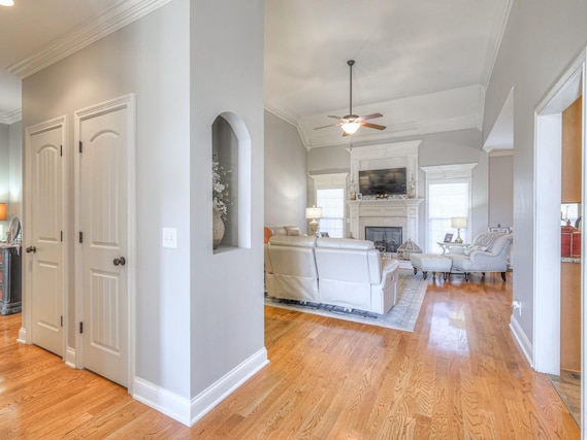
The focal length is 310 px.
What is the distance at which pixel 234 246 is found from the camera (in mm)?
2532

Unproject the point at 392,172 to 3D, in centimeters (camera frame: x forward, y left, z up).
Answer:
(796, -251, 121)

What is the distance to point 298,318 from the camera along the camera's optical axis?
12.6 ft

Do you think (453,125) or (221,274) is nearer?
(221,274)

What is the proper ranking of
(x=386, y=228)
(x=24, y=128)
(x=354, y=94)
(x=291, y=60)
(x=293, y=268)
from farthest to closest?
1. (x=386, y=228)
2. (x=354, y=94)
3. (x=291, y=60)
4. (x=293, y=268)
5. (x=24, y=128)

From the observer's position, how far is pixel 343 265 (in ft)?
12.6

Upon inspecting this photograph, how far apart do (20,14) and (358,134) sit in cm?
709

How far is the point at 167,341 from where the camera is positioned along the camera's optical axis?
2007 mm

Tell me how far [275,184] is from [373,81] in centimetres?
308

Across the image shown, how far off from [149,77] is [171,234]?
1.11m

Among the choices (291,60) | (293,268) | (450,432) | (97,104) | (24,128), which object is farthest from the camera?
(291,60)

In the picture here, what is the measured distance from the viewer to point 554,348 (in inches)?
99.5

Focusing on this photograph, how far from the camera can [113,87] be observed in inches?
90.0

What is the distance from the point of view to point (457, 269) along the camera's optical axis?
233 inches

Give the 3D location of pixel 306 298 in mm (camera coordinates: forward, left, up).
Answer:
(4200, -174, -1071)

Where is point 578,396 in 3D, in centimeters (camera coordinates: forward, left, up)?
(225, -199, -124)

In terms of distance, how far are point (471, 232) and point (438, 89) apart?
3.30 m

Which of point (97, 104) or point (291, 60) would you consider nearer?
point (97, 104)

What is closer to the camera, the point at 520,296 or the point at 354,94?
the point at 520,296

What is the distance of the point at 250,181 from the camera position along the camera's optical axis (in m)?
2.46

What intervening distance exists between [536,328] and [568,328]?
23cm

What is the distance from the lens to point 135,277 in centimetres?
215

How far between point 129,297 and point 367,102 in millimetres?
6604
